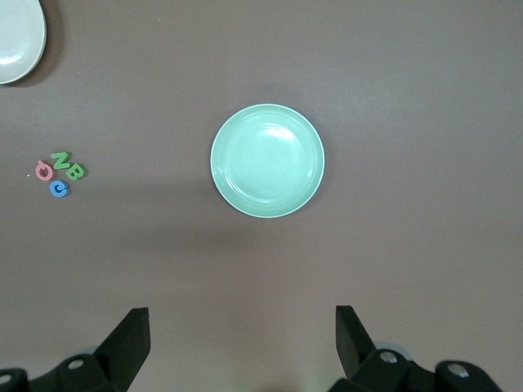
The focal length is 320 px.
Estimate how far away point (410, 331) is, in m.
0.619
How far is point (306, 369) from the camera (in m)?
0.644
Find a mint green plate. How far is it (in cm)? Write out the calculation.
Location: (267, 157)
Edge pixels: (211, 160), (324, 160)
Span in pixels = 324 − 211 = 113 px
True span ≈ 19.7 cm
Depth = focal length × true span ÷ span in pixels = 320 × 19.7 ÷ 113 = 55.8 cm
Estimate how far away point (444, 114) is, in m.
0.544
